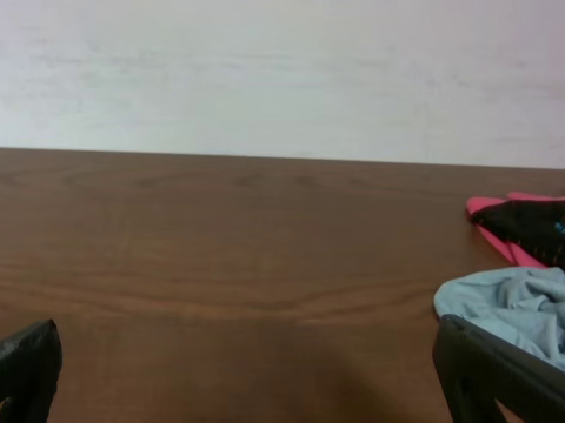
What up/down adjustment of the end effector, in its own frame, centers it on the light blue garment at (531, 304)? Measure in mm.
The gripper should go 121 mm down.

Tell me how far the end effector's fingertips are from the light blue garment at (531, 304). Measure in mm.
The gap is 308 mm.

